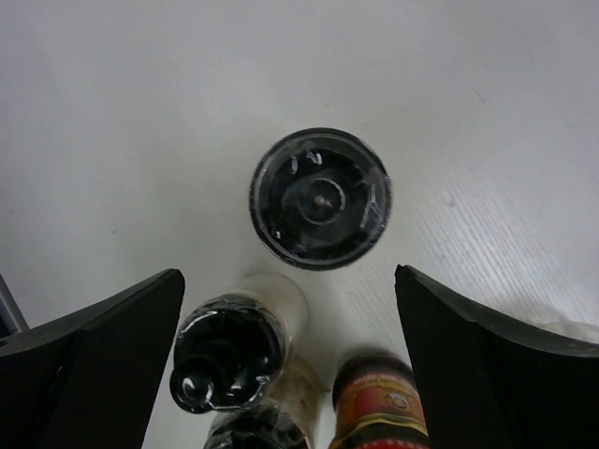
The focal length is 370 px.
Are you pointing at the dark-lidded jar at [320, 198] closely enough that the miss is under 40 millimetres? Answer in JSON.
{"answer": true}
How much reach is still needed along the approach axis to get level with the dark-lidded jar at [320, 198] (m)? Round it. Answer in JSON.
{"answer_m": 0.03}
